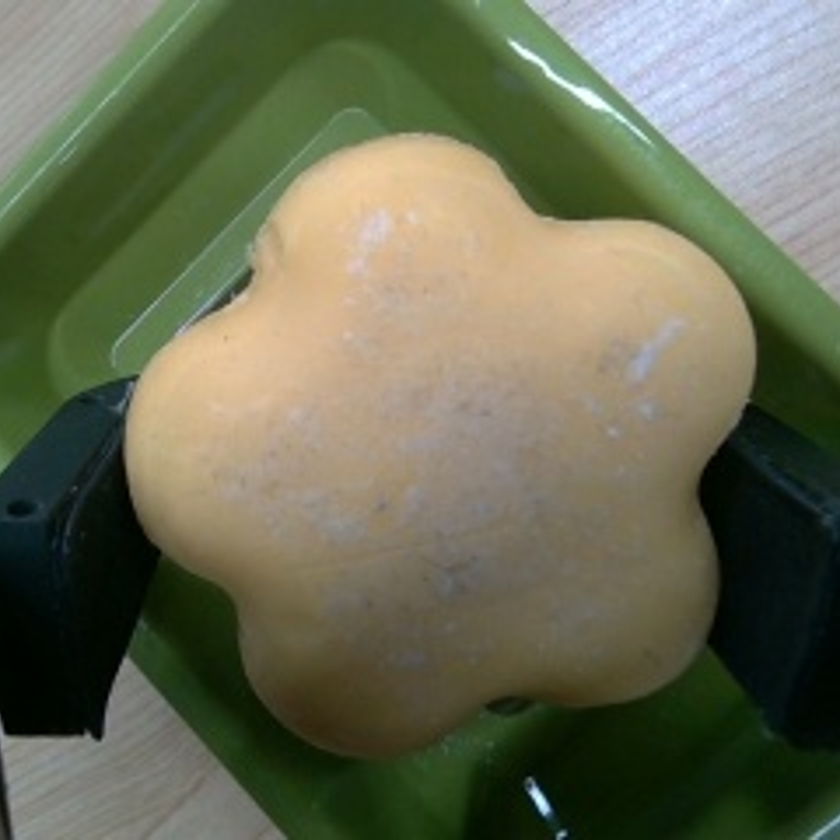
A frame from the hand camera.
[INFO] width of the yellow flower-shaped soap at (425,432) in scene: 0.060m
